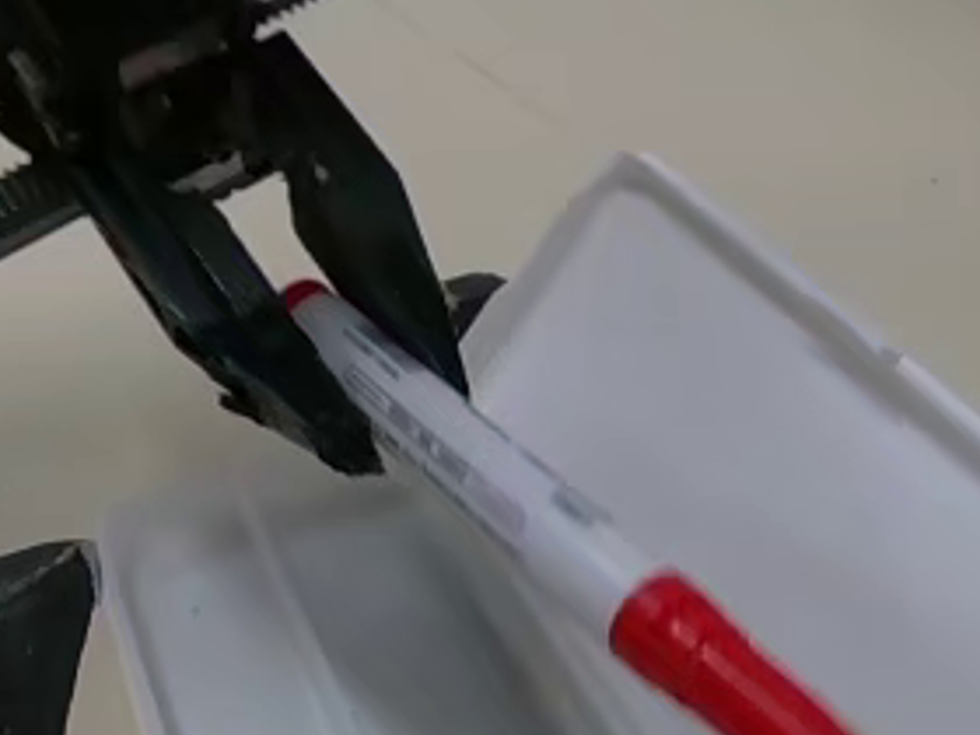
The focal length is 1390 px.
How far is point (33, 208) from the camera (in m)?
0.256
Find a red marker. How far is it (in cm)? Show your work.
Position in the image: (645, 607)
Edge pixels: (534, 577), (597, 507)
Size in pixels = sqrt((597 - 534)**2 + (577 - 507)**2) = 94 px
True size ~ 1.3 cm
Depth = focal length * true size / size in pixels = 1390 * 1.3 / 94 = 19.2 cm
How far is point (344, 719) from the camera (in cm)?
31.6
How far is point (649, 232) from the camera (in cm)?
31.5
